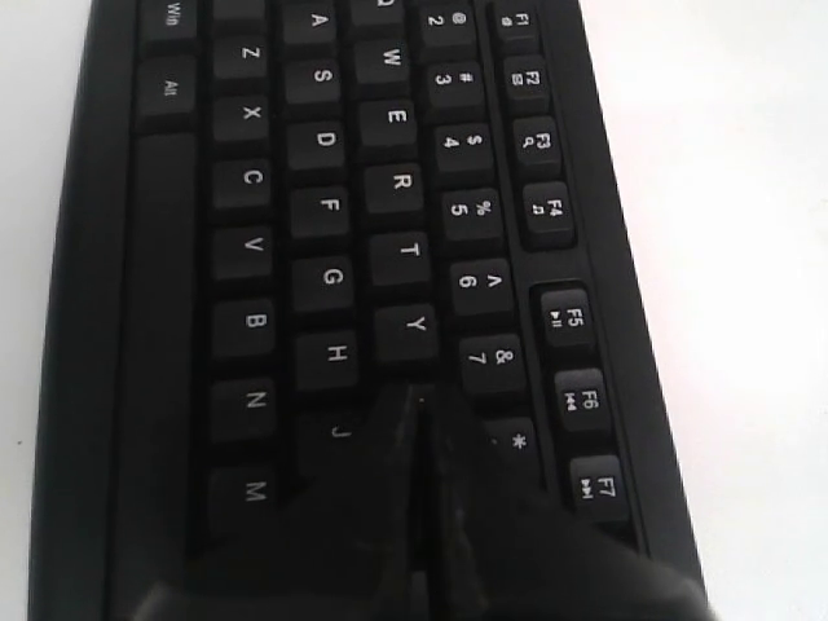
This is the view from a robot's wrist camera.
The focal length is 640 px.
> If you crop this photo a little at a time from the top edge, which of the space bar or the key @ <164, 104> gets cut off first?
the key
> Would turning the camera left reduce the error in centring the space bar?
yes
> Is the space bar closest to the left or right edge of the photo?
left
